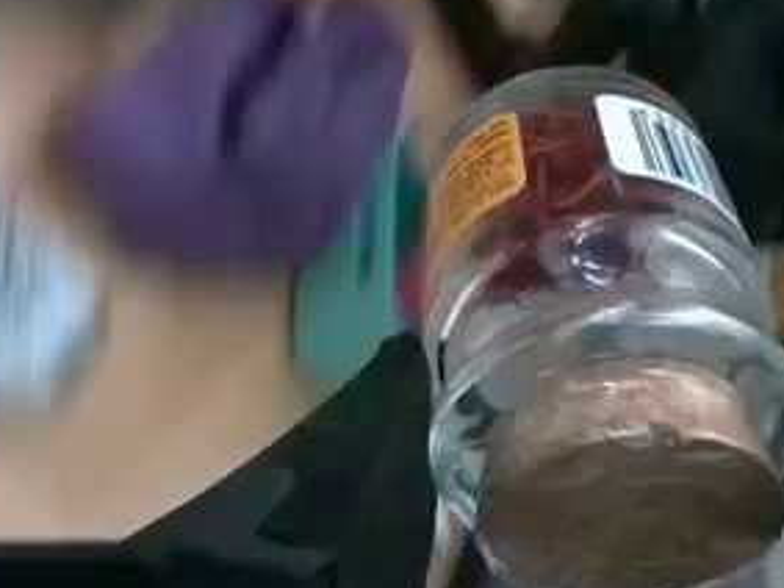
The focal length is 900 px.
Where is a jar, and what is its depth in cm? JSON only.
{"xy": [619, 420], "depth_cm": 8.3}
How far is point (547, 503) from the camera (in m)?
0.086
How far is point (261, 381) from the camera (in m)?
0.444
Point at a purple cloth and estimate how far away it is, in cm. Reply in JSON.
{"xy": [225, 145], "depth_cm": 37.1}
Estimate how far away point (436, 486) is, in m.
0.088
